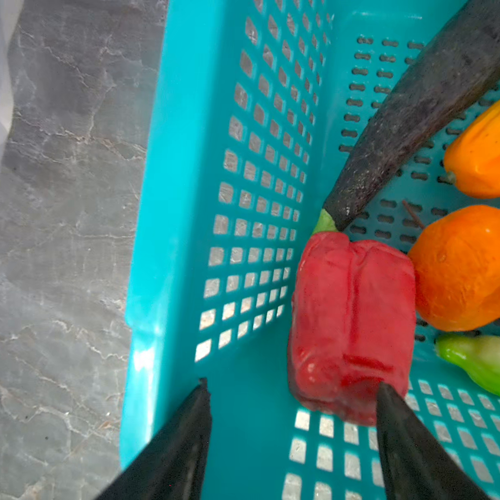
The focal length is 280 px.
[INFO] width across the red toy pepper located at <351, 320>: 4.7 centimetres
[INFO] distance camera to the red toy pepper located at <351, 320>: 11.0 centimetres
